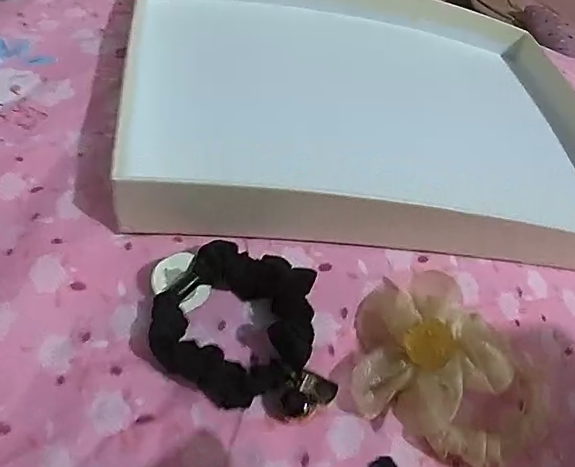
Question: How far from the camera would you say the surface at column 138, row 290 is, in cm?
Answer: About 18.7 cm.

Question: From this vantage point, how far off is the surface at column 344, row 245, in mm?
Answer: About 225 mm.

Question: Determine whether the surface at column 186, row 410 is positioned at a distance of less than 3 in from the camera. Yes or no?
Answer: No.

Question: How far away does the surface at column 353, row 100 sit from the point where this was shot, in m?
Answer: About 0.297 m.

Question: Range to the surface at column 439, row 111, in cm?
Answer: About 31.4 cm.

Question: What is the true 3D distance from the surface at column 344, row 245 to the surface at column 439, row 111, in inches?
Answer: About 5.8 in.

